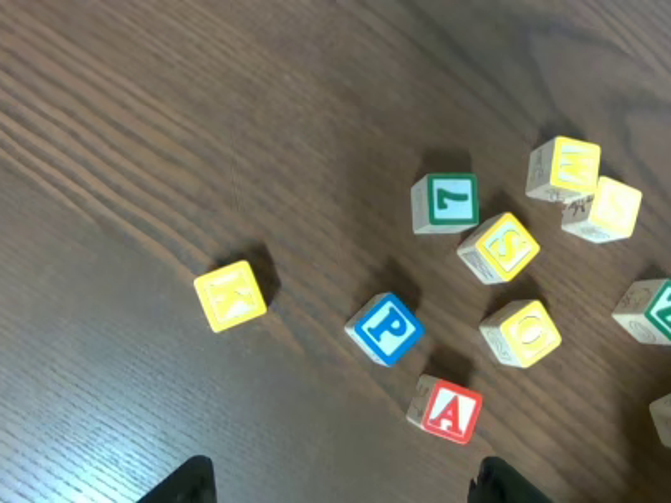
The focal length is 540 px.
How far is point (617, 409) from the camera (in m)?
0.349
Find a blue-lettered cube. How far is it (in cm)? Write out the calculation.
Location: (386, 330)
Endpoints: (363, 306), (407, 350)
Span in the image = √((407 − 363)² + (350 − 306)²) = 62 px
Actual span ≈ 3.4 cm
Depth = focal length × actual span ÷ span in the image = 540 × 3.4 ÷ 62 = 29.6 cm
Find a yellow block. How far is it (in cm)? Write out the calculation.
Location: (227, 288)
Endpoints: (202, 307), (258, 284)
Span in the image = √((258 − 202)² + (307 − 284)²) = 61 px
Actual span ≈ 3.1 cm
Depth = focal length × actual span ÷ span in the image = 540 × 3.1 ÷ 61 = 27.4 cm
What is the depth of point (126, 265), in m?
0.303
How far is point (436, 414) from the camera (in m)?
0.298
